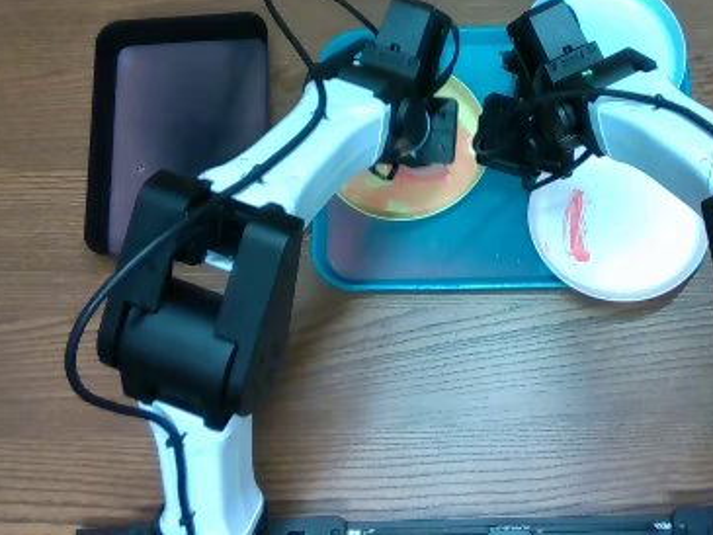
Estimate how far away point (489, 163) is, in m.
0.85
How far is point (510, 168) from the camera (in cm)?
86.2
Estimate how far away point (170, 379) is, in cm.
50.2
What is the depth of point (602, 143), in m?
0.69
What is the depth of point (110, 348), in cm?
50.4
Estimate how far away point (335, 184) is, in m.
0.61
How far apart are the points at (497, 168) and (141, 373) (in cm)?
43.6
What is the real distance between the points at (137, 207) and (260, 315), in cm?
9.2
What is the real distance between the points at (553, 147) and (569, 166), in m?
0.07
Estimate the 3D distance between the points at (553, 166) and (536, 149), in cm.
4.9
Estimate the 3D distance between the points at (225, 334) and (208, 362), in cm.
1.9
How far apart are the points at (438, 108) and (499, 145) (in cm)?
6.8
